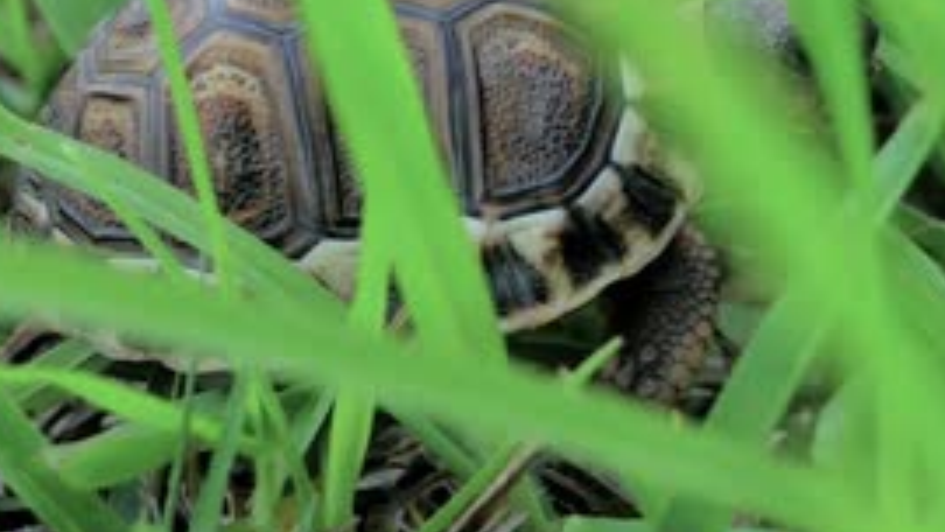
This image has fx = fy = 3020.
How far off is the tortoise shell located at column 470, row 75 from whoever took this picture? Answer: roughly 45.3 centimetres
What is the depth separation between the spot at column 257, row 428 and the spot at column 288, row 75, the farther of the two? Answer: roughly 7.9 centimetres
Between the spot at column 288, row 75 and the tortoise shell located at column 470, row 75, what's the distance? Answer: roughly 2.7 centimetres
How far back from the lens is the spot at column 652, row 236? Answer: roughly 45.9 centimetres
